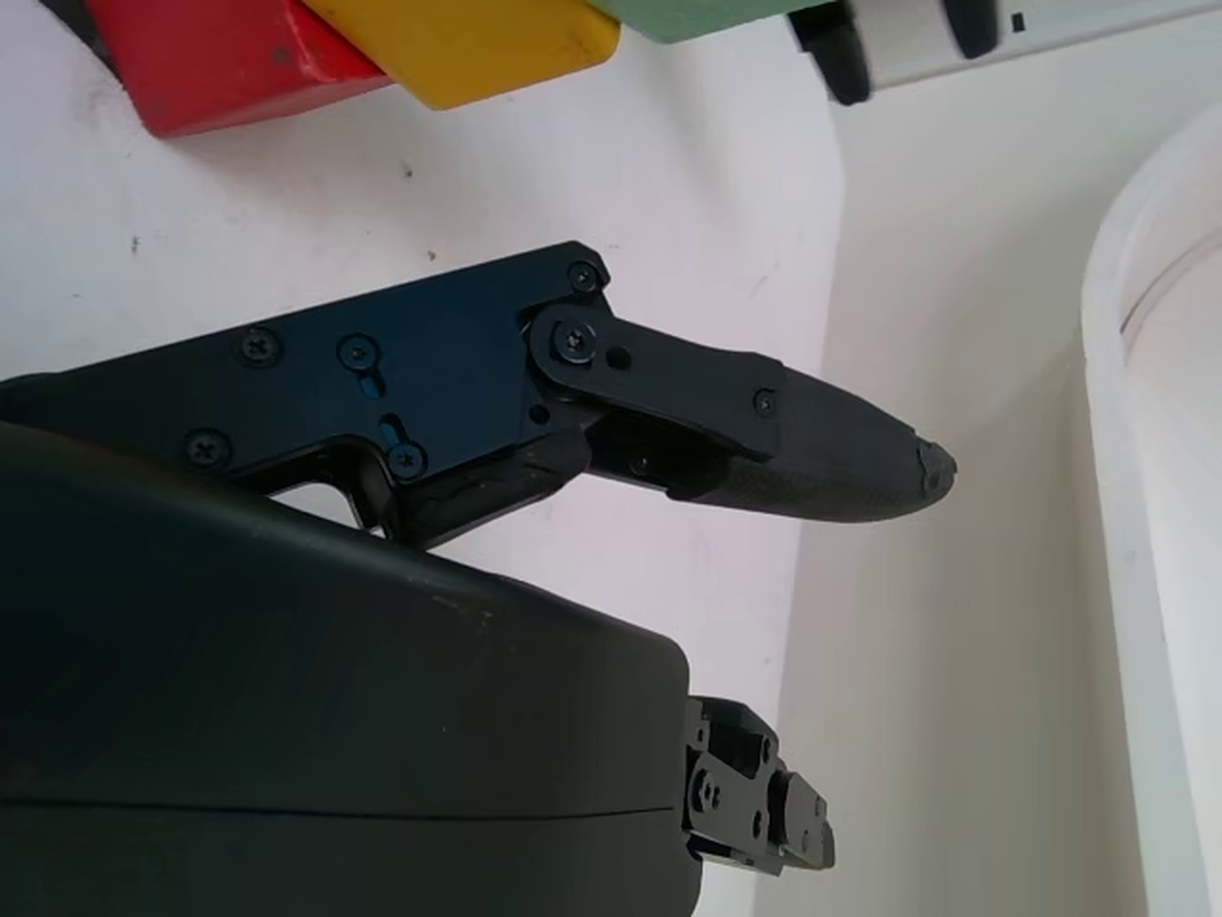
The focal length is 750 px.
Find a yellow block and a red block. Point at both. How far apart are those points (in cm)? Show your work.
Yellow block: at (461, 52), depth ≈ 14.0 cm
Red block: at (205, 65), depth ≈ 14.2 cm
Gap across the image ≈ 4.9 cm
Depth gap = 14.2 − 14.0 = 0.2 cm
Total distance = √(gap across the image² + depth gap²) = √(4.9² + 0.2²) = 4.9 cm
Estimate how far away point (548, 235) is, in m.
0.305
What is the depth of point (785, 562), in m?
0.668
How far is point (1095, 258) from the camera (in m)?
0.762
